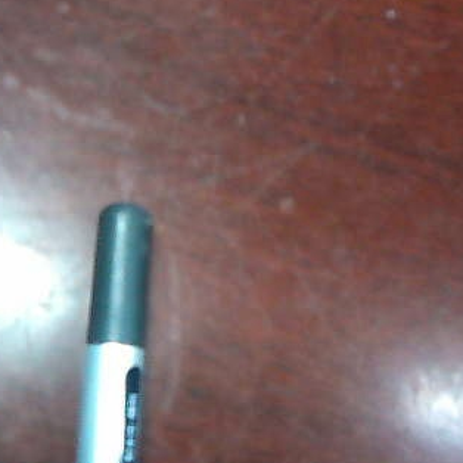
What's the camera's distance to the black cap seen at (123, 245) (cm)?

11.4

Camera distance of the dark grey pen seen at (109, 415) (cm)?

10.6

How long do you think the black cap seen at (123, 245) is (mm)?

24

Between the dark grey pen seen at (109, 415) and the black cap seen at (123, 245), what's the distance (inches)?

1.1

